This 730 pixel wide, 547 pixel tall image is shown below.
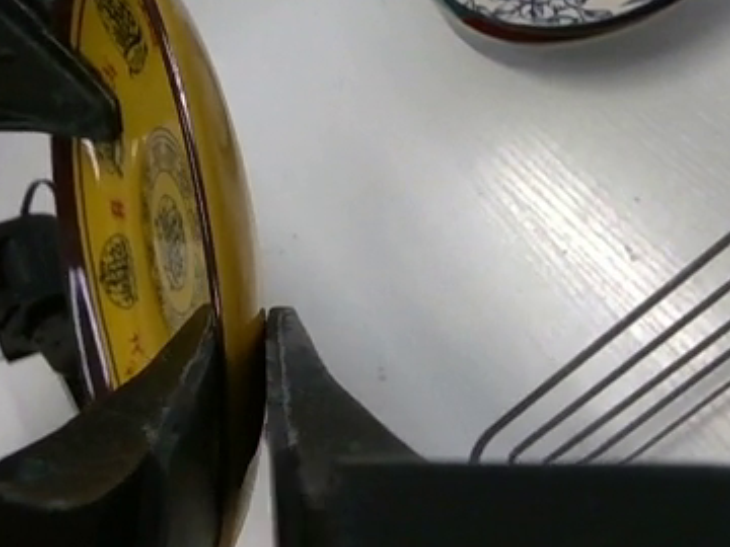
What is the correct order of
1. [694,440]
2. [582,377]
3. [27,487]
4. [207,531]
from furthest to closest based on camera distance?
[582,377]
[694,440]
[207,531]
[27,487]

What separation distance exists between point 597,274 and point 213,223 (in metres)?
0.364

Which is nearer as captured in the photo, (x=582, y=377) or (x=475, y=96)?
(x=582, y=377)

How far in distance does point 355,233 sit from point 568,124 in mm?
149

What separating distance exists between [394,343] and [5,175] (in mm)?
427

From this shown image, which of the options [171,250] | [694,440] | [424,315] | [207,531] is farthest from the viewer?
[424,315]

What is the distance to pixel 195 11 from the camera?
652 mm

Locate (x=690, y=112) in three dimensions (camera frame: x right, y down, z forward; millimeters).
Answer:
(178, -89, 454)

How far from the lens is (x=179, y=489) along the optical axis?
9.5 centimetres

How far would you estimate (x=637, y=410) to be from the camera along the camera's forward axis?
431 millimetres

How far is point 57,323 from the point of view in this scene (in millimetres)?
468

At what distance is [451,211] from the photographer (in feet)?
1.650

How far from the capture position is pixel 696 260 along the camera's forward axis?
435 mm

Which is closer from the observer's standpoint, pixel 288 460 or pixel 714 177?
pixel 288 460

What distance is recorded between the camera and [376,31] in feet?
1.845

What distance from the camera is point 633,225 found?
453 millimetres

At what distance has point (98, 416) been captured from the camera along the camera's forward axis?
8.9 cm

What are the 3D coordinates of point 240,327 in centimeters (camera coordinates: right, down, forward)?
(-2.0, 0.9, 12.7)

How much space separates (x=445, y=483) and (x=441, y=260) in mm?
467

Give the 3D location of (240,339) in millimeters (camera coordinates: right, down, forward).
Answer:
(-20, 10, 127)

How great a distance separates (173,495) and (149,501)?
0.015 m

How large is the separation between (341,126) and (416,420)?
0.684 feet

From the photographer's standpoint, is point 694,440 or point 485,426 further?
point 485,426
